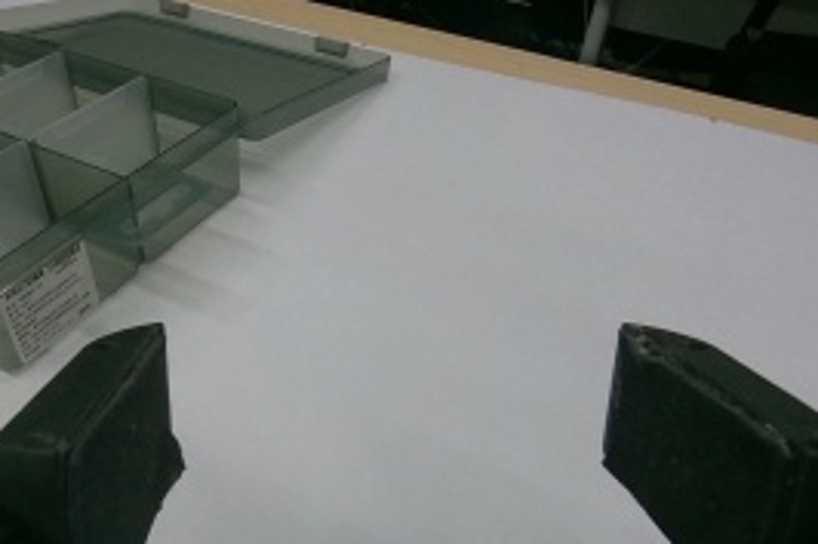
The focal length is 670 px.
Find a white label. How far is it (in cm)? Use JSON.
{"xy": [44, 302], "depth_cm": 20.9}
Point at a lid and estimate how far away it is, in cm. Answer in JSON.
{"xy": [284, 72], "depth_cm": 37.2}
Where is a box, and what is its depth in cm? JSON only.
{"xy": [26, 161], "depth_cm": 24.1}
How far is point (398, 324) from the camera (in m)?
0.235
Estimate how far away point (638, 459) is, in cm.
8.9
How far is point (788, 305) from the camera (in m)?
0.247
